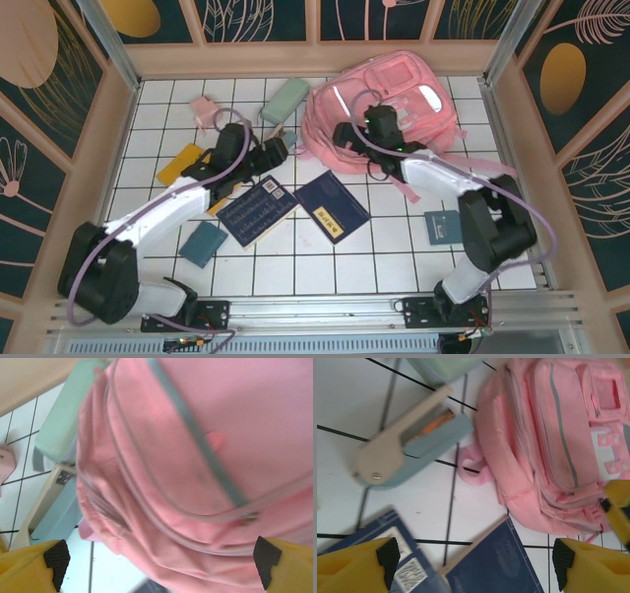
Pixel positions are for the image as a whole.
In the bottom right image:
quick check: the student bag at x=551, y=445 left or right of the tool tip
Easy: right.

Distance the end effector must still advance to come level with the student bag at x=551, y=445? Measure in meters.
0.220 m forward.

